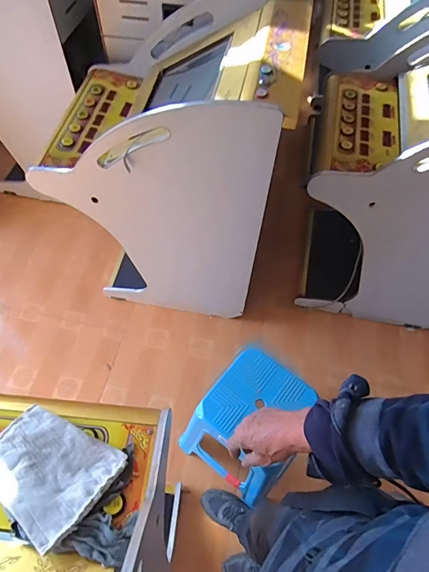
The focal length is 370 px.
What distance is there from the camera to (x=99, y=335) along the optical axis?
165.6 centimetres

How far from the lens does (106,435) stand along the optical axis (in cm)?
70.7

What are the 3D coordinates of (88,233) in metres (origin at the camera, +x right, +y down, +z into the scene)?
(-0.658, -0.268, 1.921)

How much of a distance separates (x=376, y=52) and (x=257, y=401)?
1.50 meters

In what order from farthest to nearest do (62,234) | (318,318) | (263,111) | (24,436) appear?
(62,234)
(318,318)
(263,111)
(24,436)

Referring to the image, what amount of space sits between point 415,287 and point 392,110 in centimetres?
70.4

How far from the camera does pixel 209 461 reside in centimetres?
125.1

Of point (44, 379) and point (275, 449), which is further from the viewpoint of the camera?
point (44, 379)

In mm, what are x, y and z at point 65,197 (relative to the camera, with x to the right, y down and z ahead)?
(-483, -282, 1198)

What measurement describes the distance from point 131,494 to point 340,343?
1225 millimetres

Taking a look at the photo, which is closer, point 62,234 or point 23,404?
point 23,404

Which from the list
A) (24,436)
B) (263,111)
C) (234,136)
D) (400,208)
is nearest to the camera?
(24,436)

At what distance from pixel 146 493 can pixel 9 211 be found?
1.95 meters

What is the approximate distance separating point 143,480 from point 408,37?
1830 mm

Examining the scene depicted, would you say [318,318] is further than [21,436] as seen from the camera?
Yes

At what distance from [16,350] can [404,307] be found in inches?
69.50

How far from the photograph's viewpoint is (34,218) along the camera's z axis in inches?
80.00

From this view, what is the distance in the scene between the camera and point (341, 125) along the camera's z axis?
4.296 ft

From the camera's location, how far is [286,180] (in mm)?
2346

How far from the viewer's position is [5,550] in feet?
1.82

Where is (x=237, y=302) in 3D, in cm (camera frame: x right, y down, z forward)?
(9.9, 7.6, 158.7)

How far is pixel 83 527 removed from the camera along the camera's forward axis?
57.6cm

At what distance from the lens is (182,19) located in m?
1.32
